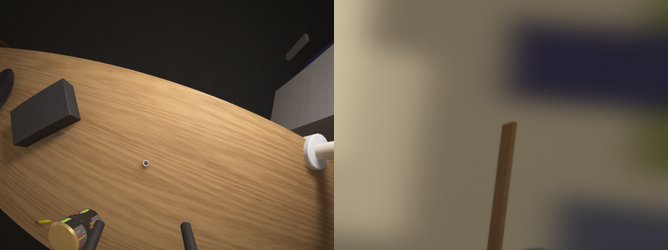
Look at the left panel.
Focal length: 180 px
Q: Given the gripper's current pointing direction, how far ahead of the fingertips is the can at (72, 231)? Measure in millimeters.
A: Only counting the approach direction, the can at (72, 231) is forward of the fingertip plane by 75mm.
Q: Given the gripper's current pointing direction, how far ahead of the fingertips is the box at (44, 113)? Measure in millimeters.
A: Only counting the approach direction, the box at (44, 113) is forward of the fingertip plane by 223mm.
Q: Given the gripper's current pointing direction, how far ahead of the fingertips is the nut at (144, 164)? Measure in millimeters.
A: Only counting the approach direction, the nut at (144, 164) is forward of the fingertip plane by 209mm.
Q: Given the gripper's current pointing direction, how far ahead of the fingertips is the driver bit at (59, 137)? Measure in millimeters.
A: Only counting the approach direction, the driver bit at (59, 137) is forward of the fingertip plane by 251mm.
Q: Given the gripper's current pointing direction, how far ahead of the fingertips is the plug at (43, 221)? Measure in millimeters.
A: Only counting the approach direction, the plug at (43, 221) is forward of the fingertip plane by 182mm.
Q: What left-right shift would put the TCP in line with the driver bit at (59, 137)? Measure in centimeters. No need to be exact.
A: The horizontal offset in the image from the tool tip to the driver bit at (59, 137) is 22cm left.
